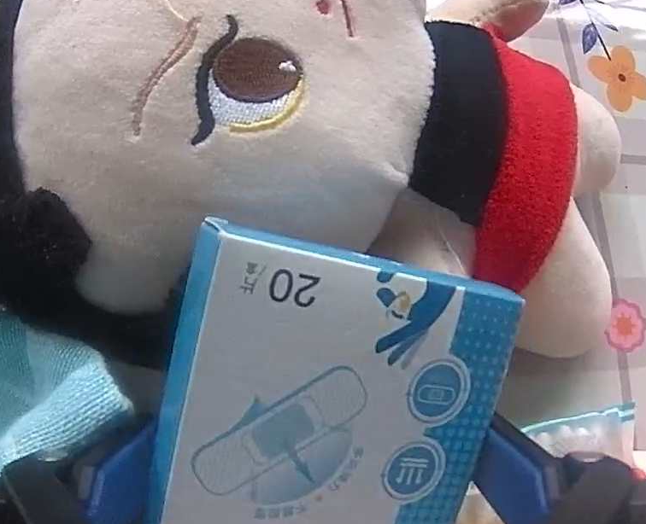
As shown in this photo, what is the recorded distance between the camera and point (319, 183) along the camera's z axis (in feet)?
0.48

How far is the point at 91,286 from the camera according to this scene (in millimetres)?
147

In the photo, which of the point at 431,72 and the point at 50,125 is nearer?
the point at 50,125

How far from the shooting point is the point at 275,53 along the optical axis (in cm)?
14.5

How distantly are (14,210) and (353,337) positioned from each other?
87 millimetres

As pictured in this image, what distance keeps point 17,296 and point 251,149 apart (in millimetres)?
71

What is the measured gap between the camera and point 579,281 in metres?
0.20

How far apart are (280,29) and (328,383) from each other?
0.08 metres

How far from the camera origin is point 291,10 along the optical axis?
148 millimetres

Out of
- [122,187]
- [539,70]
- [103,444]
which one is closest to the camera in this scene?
[103,444]

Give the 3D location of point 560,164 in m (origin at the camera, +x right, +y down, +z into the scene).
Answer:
(0.074, -0.031, 0.188)

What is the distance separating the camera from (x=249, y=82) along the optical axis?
14.2 centimetres

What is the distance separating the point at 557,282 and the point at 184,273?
0.386 feet

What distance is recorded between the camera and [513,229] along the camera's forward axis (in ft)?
0.58

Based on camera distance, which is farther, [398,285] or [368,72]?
[368,72]

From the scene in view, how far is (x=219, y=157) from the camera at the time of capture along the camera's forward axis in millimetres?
140

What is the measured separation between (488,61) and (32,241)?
0.14 meters

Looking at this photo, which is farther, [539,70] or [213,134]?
[539,70]

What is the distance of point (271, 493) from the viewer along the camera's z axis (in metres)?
0.12

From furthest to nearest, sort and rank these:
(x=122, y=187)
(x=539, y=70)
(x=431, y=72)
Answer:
1. (x=539, y=70)
2. (x=431, y=72)
3. (x=122, y=187)

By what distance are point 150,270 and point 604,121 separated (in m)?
0.18

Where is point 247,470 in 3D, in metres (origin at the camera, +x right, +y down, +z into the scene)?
(-0.015, 0.041, 0.121)

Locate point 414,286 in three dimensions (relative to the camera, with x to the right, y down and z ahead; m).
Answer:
(0.018, 0.005, 0.125)
